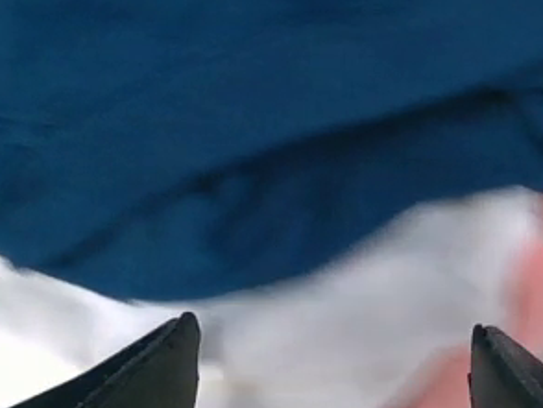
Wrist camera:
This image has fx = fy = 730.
what is distance of the spot at (130,274) to the camera
Use cm.
16.3 cm

what is distance of the t-shirts at (309,10) to the camera
Use cm.
17.0 cm

what is distance of the spot at (261,324) to the camera
Use cm.
15.9 cm

what is distance of the spot at (115,47) to the camera
Use cm.
16.7 cm

